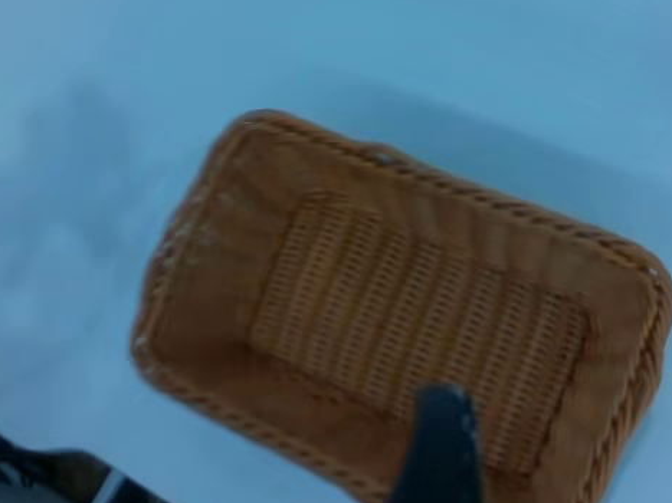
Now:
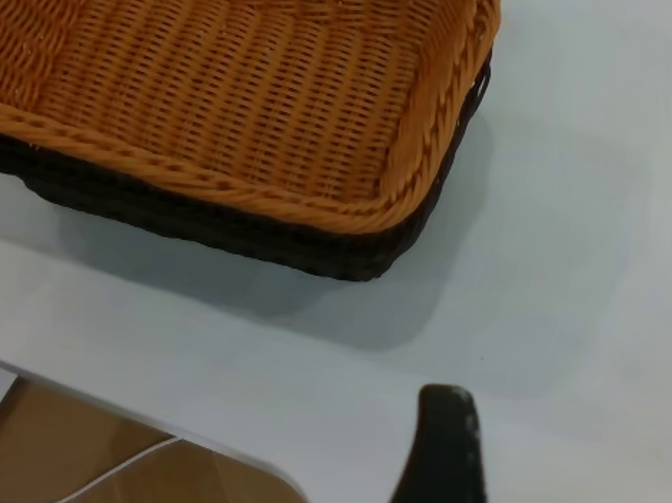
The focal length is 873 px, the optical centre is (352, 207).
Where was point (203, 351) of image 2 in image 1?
out of view
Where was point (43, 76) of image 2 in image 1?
[251, 305]
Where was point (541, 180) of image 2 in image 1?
out of view
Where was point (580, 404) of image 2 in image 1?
out of view
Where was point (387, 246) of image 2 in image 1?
out of view
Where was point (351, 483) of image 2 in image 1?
out of view
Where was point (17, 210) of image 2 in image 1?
hidden
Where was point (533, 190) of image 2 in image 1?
out of view
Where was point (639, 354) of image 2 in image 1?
out of view
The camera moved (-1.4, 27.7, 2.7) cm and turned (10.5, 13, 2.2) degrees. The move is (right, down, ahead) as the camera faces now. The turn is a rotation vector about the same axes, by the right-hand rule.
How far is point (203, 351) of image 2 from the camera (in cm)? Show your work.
Same point in image 1: out of view, so can't triangulate
Depth ≈ 50.9 cm
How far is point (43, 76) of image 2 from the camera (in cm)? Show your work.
Same point in image 1: (251, 305)
Lens distortion: small
Without the rotation = (251, 305) rotated by (-10.5, -13, -2.2) degrees = (40, 492)
Disparity in y = 492 − 76 = 416 px
Pixels from centre = 492 − 207 = 285 px
Depth = (focal length × move down − pixels from centre × move ahead) / disparity = (873 × 27.7 − 285 × 2.7) / 416 = (24182.1 − 769.5) / 416 = 23412.6 / 416 = 56.3 cm
